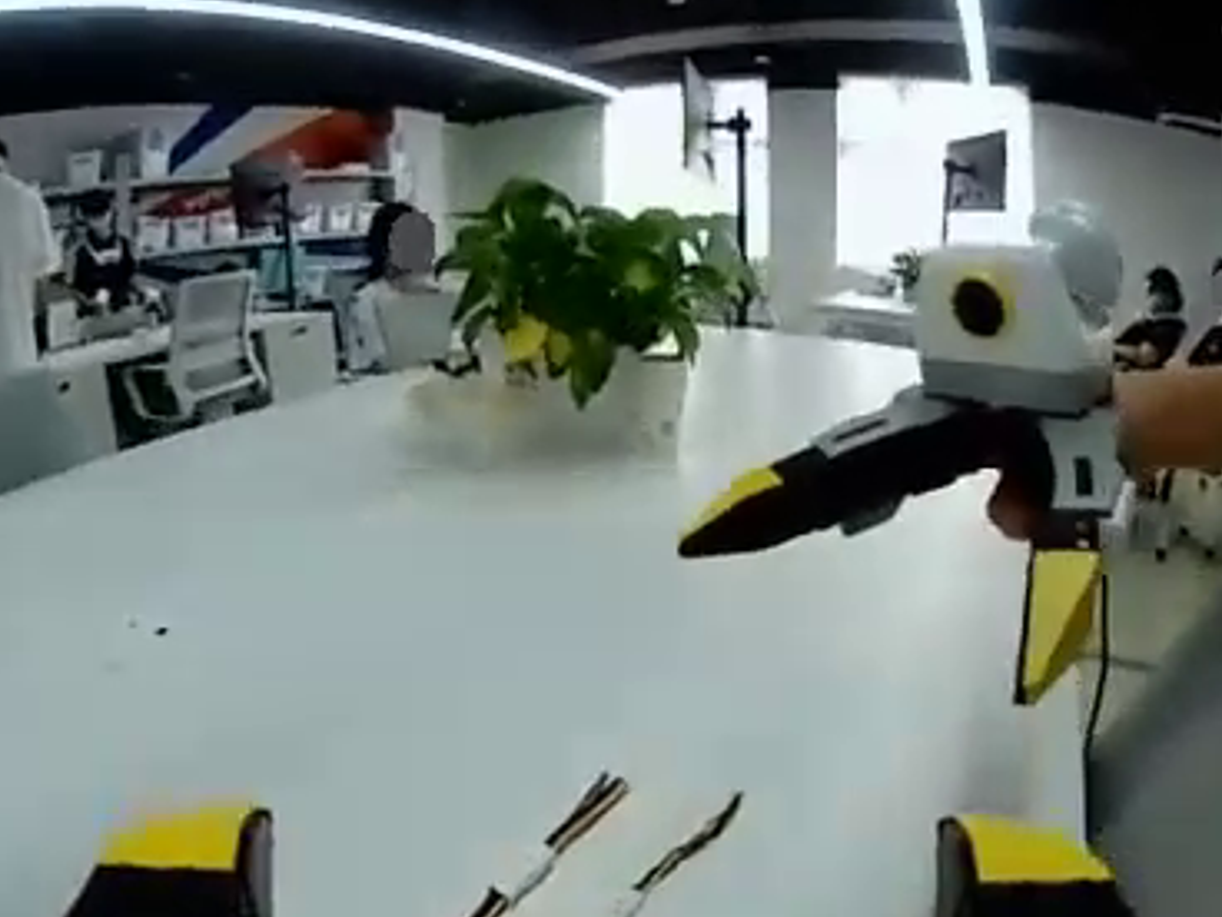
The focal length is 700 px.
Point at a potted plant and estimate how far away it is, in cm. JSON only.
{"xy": [586, 287], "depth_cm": 75.6}
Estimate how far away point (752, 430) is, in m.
0.963
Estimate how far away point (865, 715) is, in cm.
37.5
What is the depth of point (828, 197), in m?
5.224
